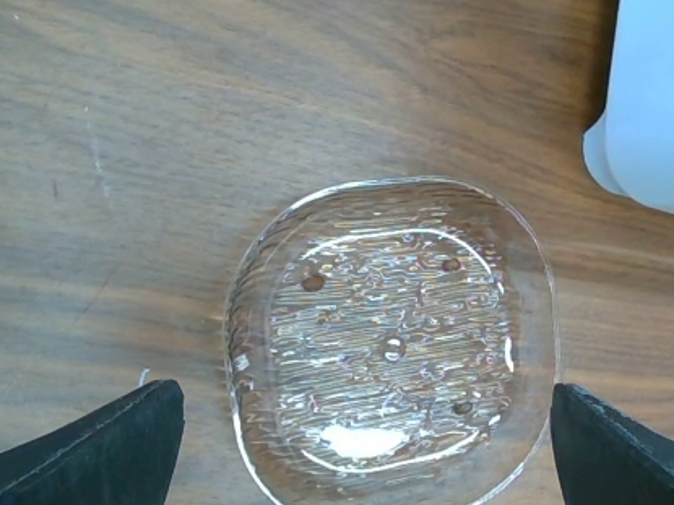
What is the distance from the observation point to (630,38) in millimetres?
260

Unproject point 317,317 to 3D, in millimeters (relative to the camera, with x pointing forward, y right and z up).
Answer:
(265, -8, -27)

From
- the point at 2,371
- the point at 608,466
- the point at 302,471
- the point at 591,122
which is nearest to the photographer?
the point at 608,466

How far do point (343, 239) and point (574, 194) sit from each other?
11.6 centimetres

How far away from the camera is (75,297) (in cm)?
24.2

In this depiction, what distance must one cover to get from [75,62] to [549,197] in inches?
8.05

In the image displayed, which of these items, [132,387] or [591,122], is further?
[591,122]

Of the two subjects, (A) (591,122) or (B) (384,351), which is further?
(A) (591,122)

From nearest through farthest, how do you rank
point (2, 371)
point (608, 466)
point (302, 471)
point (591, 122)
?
1. point (608, 466)
2. point (2, 371)
3. point (302, 471)
4. point (591, 122)

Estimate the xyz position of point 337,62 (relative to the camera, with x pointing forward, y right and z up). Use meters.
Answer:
(0.265, 0.001, 0.077)

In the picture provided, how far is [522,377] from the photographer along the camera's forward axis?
28.6 centimetres

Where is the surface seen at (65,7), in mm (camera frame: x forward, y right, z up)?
(240, -96, 87)

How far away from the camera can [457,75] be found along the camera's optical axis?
0.915ft

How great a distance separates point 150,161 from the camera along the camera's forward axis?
0.248m

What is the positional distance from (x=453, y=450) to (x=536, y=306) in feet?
0.253

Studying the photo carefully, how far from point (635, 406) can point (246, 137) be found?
0.233m

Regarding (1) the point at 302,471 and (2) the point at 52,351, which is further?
(1) the point at 302,471

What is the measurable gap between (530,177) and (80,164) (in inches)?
7.43

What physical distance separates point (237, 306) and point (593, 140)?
177 millimetres

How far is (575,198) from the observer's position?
296mm

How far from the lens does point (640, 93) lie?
24.8cm

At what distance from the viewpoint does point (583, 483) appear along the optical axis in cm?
11.6

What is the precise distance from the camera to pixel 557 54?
11.48 inches
